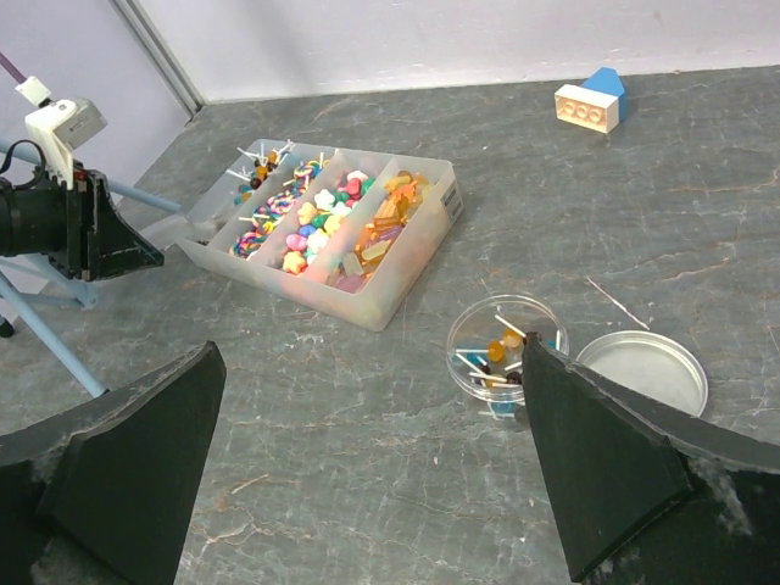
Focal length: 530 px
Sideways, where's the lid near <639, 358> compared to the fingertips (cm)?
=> 19.1 cm right.
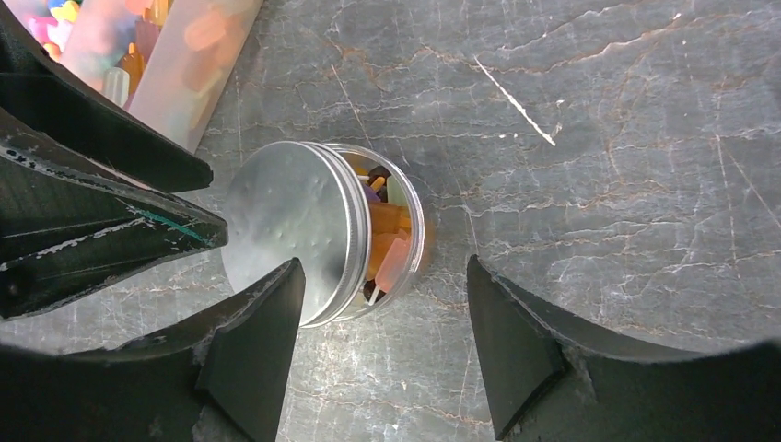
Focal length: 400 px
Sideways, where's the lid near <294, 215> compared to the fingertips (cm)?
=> 3.8 cm left.
